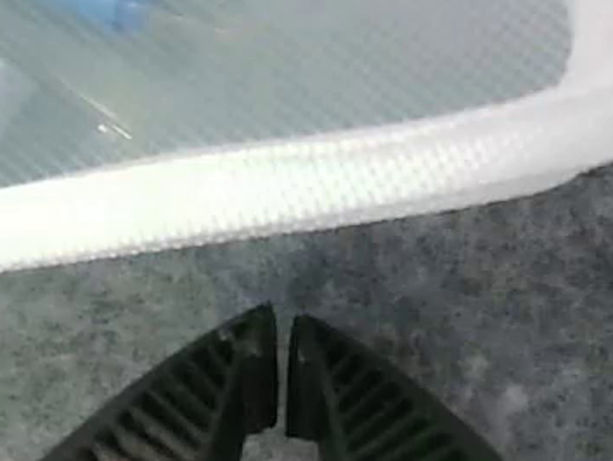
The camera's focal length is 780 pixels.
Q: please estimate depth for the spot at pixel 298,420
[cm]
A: 11.9
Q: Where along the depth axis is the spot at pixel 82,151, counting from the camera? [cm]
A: 14.4
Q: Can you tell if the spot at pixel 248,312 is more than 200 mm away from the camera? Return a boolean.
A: False
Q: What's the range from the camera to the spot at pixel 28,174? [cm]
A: 14.3
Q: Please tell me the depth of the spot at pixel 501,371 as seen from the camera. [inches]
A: 5.4
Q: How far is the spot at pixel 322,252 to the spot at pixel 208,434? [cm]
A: 4.7
